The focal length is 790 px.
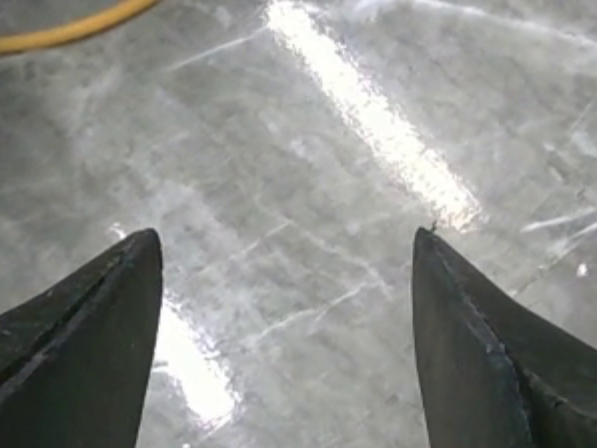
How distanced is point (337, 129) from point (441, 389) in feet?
0.580

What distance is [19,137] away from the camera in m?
0.300

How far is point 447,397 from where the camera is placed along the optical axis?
0.108 metres

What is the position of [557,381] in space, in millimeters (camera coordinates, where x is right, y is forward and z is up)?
(26, 81, -16)

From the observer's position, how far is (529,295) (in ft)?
0.858

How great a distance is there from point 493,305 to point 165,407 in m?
0.191

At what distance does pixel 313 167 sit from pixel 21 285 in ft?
0.377

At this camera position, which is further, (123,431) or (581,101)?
(581,101)

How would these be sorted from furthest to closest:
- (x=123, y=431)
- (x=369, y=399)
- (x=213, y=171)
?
(x=213, y=171)
(x=369, y=399)
(x=123, y=431)

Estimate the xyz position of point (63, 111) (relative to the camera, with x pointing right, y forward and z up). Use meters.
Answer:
(-0.090, 0.299, 0.043)

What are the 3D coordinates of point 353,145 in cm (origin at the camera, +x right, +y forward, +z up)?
(2.0, 27.9, 2.8)

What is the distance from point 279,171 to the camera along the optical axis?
0.282 m

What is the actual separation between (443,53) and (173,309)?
0.132 meters

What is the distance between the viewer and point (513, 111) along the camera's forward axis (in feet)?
0.890

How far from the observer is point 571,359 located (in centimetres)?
8.8

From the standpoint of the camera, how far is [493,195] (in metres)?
0.268

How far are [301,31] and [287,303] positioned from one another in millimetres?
100

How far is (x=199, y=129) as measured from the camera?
0.289m

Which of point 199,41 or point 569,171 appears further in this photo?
point 199,41

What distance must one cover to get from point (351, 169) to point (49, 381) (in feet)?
0.644

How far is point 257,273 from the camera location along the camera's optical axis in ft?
0.909

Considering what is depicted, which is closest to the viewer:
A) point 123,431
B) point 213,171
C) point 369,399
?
point 123,431
